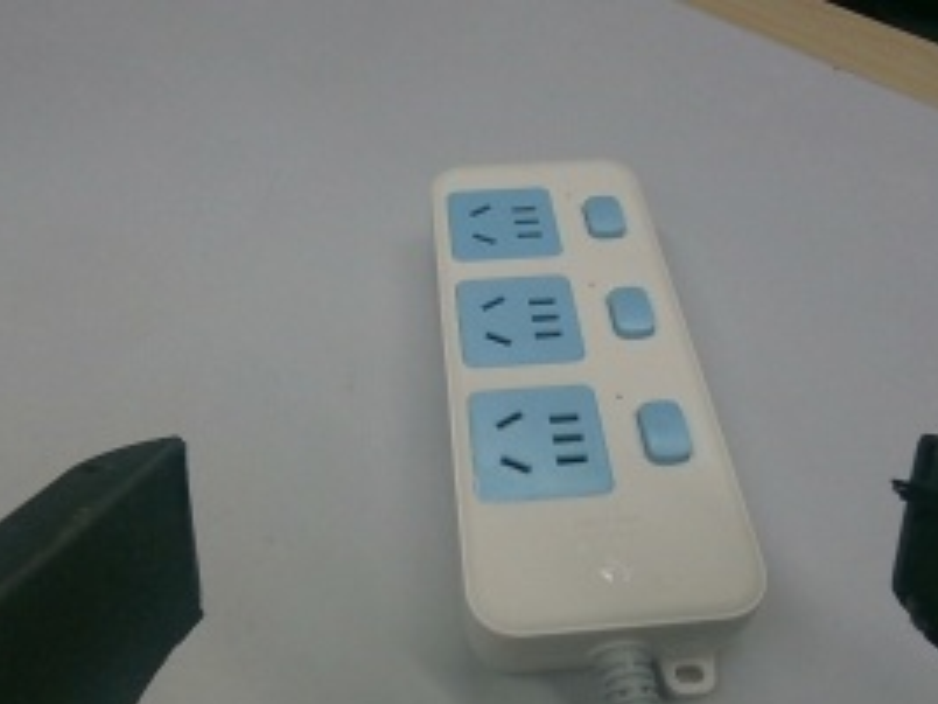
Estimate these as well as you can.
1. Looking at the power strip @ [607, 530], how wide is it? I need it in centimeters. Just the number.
7.0
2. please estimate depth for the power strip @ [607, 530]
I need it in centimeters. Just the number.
18.1
